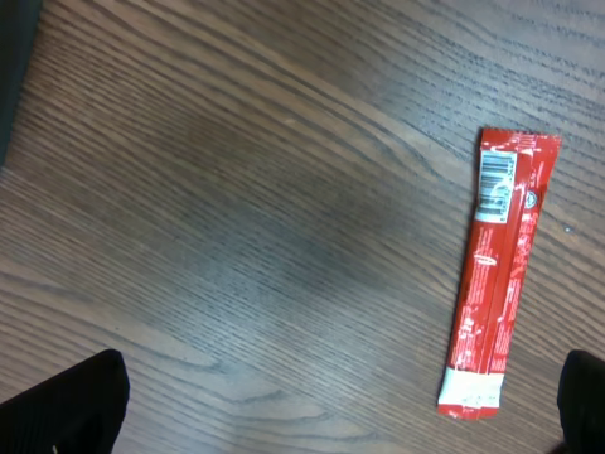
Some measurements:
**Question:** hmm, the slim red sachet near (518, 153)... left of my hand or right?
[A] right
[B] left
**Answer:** A

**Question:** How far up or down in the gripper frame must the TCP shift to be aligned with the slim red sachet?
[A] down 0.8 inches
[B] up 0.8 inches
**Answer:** B

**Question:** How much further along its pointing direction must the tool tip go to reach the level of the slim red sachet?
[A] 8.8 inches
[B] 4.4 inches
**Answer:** B

